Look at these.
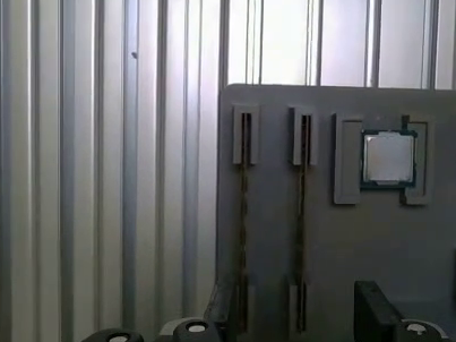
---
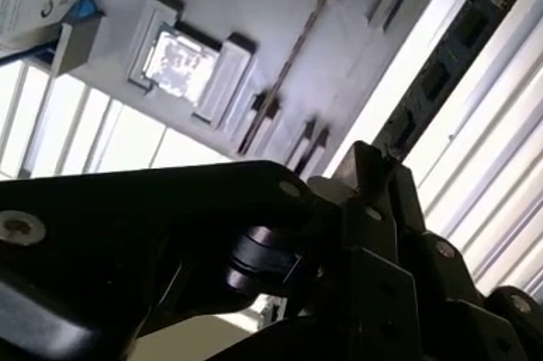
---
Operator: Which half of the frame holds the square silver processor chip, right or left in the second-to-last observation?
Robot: right
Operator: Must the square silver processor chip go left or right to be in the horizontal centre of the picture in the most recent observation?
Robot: right
